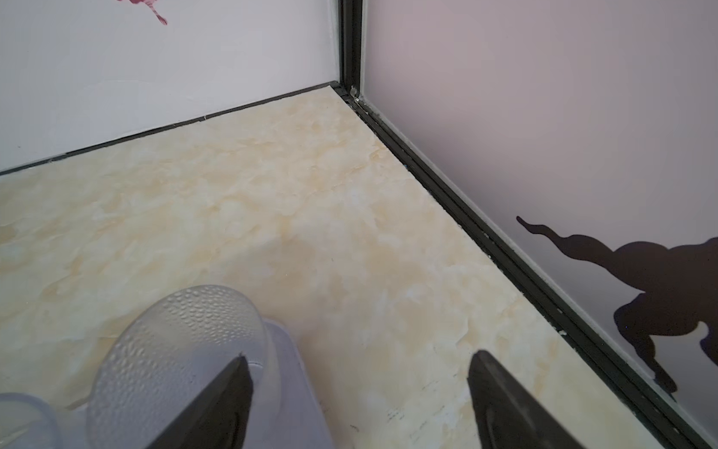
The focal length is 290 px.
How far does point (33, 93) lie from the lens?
1.146 ft

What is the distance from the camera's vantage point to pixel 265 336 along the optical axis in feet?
0.48

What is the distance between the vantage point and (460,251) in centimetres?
29.6

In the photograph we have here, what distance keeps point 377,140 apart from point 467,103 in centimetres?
12.3

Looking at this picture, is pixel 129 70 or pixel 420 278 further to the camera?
pixel 129 70

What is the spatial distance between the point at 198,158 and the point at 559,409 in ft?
1.44

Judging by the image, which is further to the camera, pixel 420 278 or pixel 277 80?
pixel 277 80

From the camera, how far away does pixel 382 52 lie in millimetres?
442

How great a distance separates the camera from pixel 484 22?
28.2cm

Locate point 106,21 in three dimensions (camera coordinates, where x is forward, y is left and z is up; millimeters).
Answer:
(342, 314, 236)

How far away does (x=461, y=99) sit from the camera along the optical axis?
13.52 inches

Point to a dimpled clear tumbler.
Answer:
[173,350]

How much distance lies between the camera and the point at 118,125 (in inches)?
16.17

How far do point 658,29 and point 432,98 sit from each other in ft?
0.75

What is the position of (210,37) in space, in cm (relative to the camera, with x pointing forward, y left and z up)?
(40.3, 21.6, 25.4)

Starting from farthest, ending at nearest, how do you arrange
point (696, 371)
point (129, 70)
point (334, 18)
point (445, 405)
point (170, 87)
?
point (334, 18)
point (170, 87)
point (129, 70)
point (696, 371)
point (445, 405)

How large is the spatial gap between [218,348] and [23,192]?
38.0 centimetres

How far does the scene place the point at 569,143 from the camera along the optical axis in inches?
10.10
